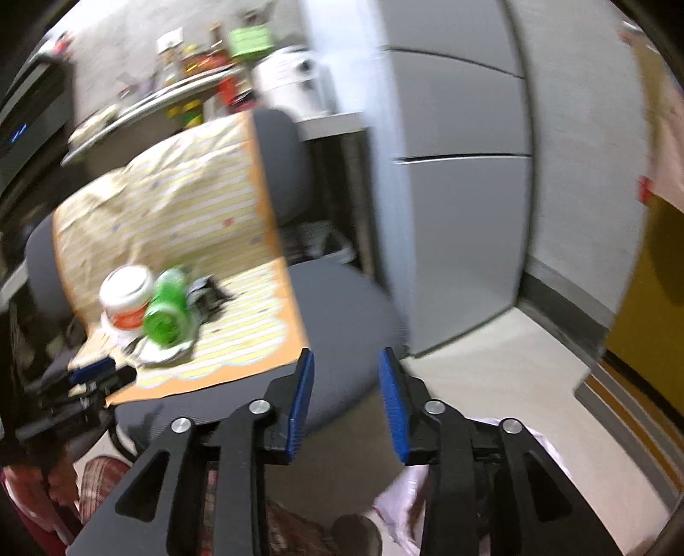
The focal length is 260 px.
For this image, is the camera closer to the surface at (x=265, y=159) or not, when compared with the surface at (x=184, y=108)? True or false? true
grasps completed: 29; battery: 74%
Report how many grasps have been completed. 29 grasps
Given 0.7 m, is the tub at (x=126, y=295) nearer the camera than that? True or false? true
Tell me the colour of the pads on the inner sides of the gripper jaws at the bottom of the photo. The pads are blue.
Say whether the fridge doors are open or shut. The fridge doors are shut.
Is it the case that the grey fridge at (x=453, y=179) is closer to the camera than the bottle at (x=166, y=312)? True or false? false
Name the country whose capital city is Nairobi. Nairobi is the capital of Kenya.
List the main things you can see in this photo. Gripper jaws, a padded seat, a patterned cloth, a white tub, a green container, a fridge, a shelf of bottles
